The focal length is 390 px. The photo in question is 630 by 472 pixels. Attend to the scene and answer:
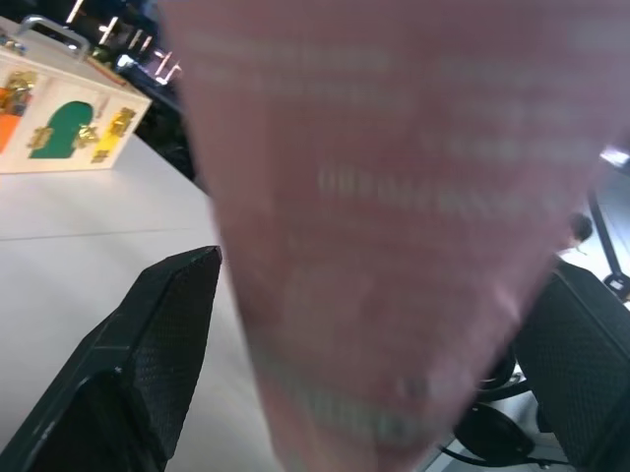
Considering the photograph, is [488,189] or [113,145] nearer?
[488,189]

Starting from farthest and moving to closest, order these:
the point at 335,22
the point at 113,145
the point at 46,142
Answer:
the point at 113,145 → the point at 46,142 → the point at 335,22

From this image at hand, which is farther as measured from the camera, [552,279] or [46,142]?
[46,142]

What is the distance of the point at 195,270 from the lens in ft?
0.270

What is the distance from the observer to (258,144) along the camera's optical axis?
6.9 centimetres

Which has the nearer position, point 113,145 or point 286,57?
point 286,57

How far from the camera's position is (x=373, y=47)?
58mm

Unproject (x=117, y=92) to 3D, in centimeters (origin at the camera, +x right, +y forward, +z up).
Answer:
(-24.0, 46.4, 17.7)

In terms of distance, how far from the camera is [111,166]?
56.8 centimetres

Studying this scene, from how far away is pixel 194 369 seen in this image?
8.0 centimetres

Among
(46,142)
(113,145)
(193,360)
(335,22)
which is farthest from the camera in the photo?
(113,145)

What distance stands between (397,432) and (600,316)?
40mm

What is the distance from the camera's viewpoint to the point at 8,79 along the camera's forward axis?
0.320 metres

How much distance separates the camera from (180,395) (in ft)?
0.239

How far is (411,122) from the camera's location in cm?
6.1

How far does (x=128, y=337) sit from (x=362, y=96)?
5.3 centimetres

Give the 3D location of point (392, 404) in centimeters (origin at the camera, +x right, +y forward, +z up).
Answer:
(1.3, 6.8, -2.9)

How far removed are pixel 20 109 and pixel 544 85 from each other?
43.7 cm

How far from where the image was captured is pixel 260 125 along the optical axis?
68mm

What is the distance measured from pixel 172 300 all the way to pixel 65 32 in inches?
18.93

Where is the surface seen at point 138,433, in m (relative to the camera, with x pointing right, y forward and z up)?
(-0.029, 0.063, -0.032)

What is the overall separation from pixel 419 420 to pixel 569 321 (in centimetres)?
3.2
